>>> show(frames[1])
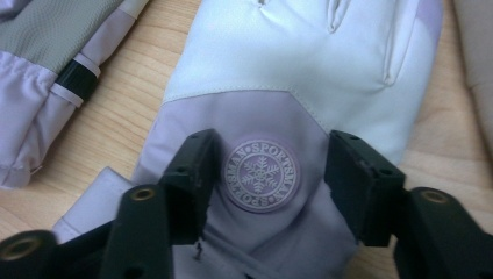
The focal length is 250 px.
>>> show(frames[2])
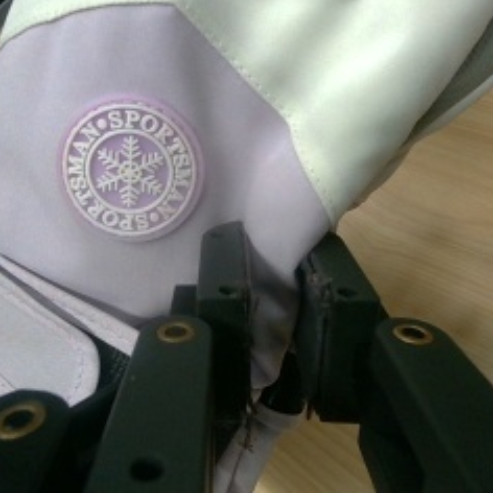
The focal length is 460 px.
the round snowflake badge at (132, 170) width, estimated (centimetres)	3
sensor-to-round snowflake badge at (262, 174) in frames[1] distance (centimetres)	9
